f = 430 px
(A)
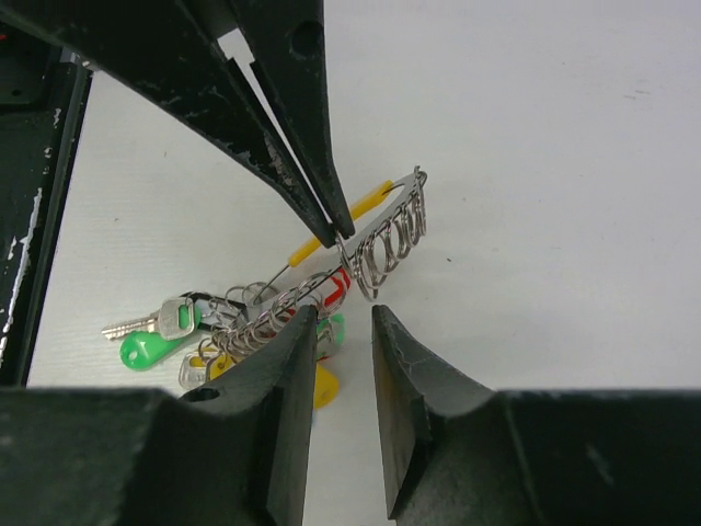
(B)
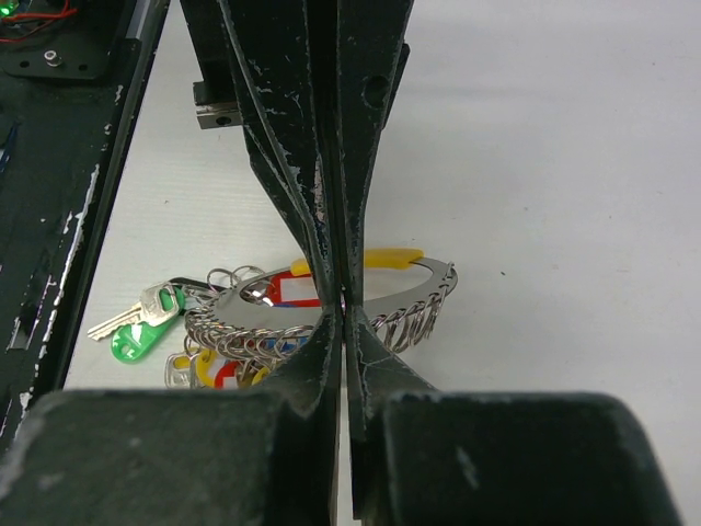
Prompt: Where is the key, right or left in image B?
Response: Left.

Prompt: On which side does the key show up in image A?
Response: Left.

